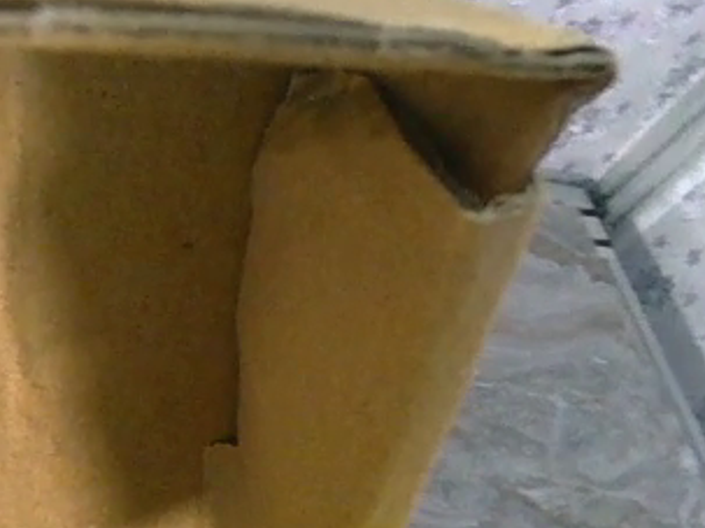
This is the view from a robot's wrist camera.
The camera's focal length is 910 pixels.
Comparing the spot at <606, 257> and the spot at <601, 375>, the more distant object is the spot at <606, 257>.
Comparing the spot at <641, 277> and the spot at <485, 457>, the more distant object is the spot at <641, 277>.
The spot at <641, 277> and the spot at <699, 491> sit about 219 mm from each other.
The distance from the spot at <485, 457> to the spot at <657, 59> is 315 mm.
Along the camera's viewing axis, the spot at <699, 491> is 557 mm out.
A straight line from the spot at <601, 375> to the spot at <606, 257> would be 137 mm long.
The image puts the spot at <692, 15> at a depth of 616 mm.
